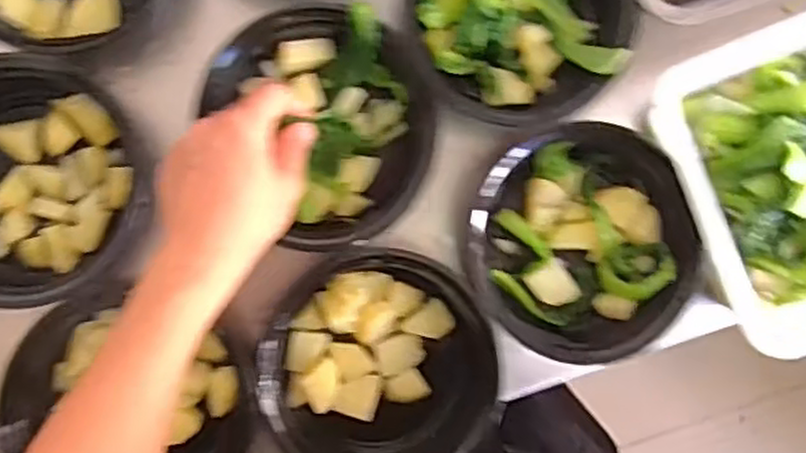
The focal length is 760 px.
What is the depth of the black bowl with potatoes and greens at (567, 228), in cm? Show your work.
Endpoints: (582, 121), (582, 366)
Actual span ≈ 17.4 cm
Span in pixels = 366 - 121 = 245 px
Distance = focal length * actual span / span in pixels = 760 * 17.4 / 245 = 54.0 cm
